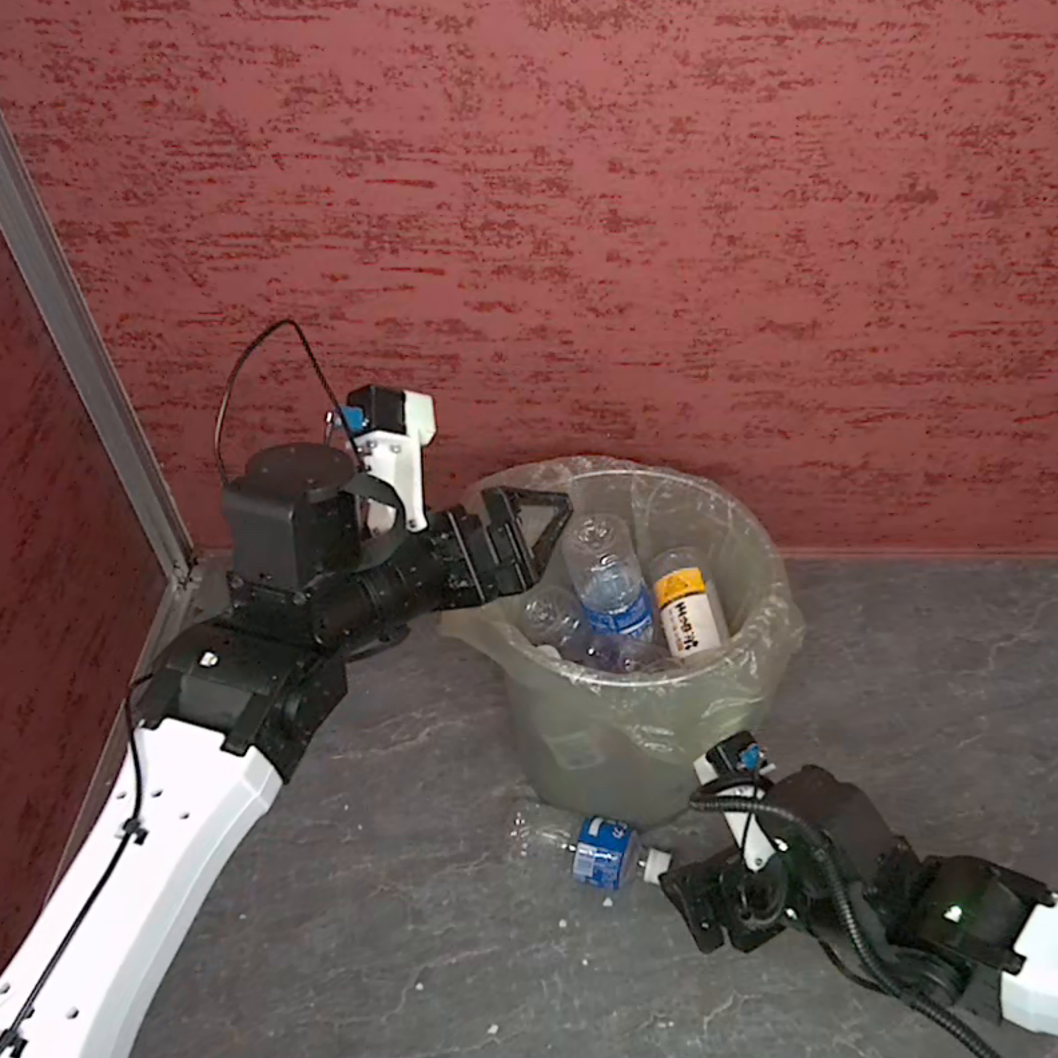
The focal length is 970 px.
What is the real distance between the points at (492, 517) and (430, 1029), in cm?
51.3
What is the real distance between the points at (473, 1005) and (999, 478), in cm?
85.0
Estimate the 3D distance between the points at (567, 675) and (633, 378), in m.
0.435
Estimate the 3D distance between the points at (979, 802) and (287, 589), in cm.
78.9
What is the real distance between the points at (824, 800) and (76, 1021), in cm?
40.4
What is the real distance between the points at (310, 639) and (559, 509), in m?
0.200
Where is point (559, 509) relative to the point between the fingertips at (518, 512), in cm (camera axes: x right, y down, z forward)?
3.1, 0.4, -4.4
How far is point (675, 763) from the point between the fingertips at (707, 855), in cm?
7.9
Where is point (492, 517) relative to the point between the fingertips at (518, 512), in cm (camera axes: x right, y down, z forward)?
-0.9, 1.6, -9.0
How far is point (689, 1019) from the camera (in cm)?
87.4
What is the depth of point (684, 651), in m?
0.893
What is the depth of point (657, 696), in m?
0.758
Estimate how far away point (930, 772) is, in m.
1.044
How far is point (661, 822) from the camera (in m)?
0.995
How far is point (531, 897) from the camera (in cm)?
95.1
